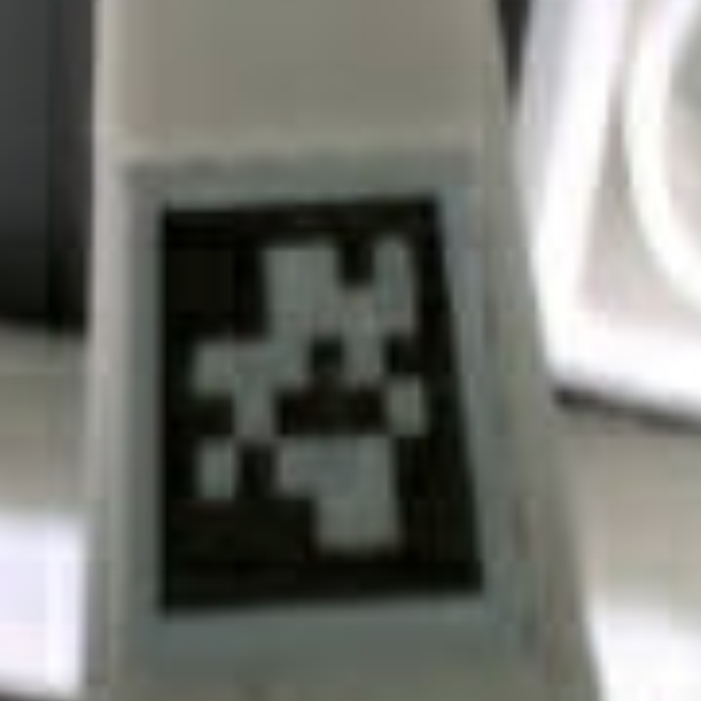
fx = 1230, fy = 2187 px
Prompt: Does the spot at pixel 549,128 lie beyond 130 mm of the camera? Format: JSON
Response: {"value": true}

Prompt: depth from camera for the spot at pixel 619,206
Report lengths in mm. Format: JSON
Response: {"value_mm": 167}

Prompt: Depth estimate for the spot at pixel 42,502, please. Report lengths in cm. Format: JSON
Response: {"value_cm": 18.1}

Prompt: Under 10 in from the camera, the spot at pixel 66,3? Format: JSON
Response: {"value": true}

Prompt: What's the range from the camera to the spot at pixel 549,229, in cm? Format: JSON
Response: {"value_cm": 16.2}

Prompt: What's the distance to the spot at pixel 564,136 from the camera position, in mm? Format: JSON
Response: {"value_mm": 158}

